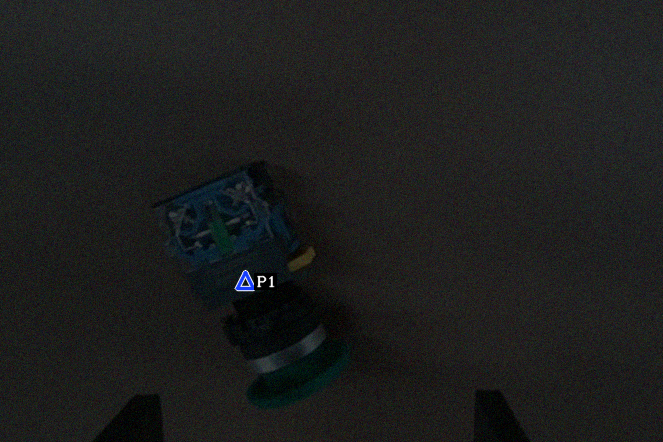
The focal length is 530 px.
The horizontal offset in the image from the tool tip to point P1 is 24 mm to the left.
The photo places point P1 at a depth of 169 mm.
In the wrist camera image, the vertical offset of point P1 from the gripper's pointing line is 37 mm up.
